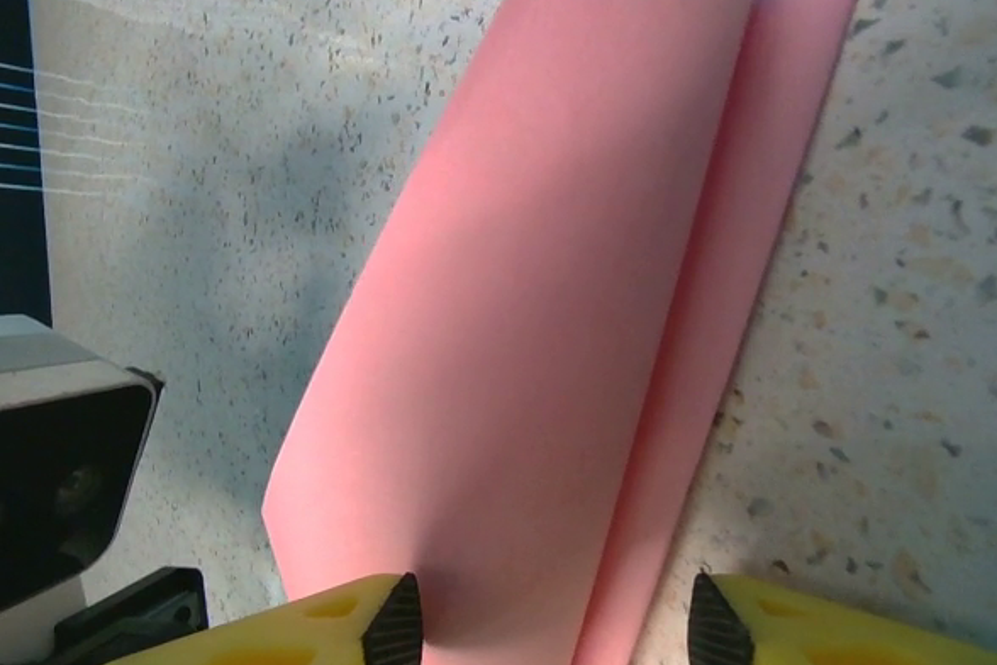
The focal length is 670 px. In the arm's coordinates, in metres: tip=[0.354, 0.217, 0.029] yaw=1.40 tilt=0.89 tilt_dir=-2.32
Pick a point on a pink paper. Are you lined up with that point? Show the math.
Pink paper: pixel (533, 346)
Spot straight below the gripper: (585, 596)
Gap right in the picture ≈ -0.001 m
Gap up in the picture ≈ 0.037 m
Picture right, in the arm's axes = (cos(yaw), sin(yaw)) = (cos(1.40), sin(1.40)) = (0.170, 0.985)
Picture up, in the arm's axes = (-sin(yaw), cos(yaw)) = (-0.985, 0.170)
Move = gap right × picture right + gap up × picture up = -0.001 × (0.170, 0.985) + 0.037 × (-0.985, 0.170) = (-0.037, 0.005) m
Target = tip + move = (0.354, 0.217) + (-0.037, 0.005) = (0.317, 0.222) m
Distance to move = √((-0.037)² + 0.005²) = 0.037 m
Lined up (within 0.02 m)? 0.037 ≥ 0.02, so no
